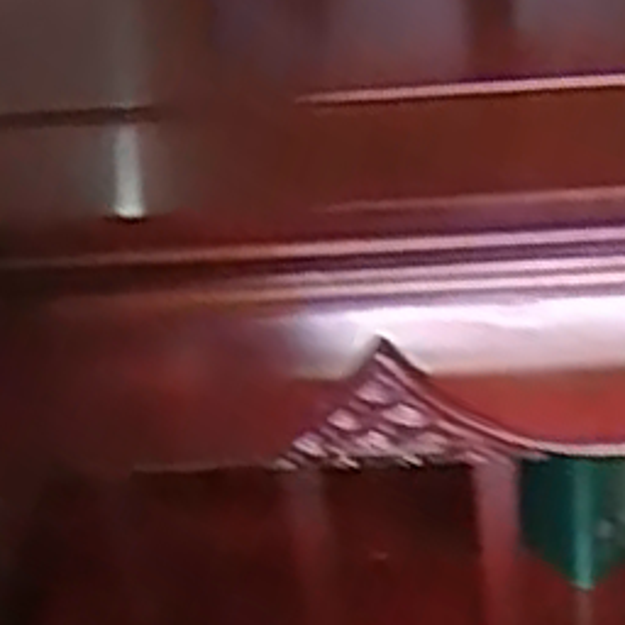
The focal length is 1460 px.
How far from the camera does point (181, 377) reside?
0.664 m

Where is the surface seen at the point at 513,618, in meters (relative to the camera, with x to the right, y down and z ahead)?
(0.118, 0.179, 0.849)

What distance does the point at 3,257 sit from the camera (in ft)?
2.033

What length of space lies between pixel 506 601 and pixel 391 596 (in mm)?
69

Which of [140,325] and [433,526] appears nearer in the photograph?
[140,325]

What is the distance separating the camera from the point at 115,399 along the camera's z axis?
0.681 metres

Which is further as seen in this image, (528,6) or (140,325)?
(528,6)

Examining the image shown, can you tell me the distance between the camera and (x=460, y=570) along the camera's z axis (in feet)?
2.778

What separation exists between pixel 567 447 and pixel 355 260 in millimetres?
132

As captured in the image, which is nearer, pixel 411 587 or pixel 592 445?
pixel 592 445

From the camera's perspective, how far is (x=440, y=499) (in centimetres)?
83.2

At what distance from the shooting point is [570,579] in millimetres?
896

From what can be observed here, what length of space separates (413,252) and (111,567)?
279 mm

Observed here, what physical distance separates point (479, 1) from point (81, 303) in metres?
0.333

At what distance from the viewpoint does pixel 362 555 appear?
0.878m

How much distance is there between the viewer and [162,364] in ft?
2.178

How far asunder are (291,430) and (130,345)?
83 mm

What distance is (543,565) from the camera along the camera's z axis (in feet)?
2.915

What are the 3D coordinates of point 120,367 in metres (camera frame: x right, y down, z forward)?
(-0.088, 0.025, 0.671)

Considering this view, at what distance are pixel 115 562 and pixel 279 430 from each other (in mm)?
167

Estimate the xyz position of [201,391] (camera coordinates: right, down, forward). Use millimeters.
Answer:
(-50, 36, 665)
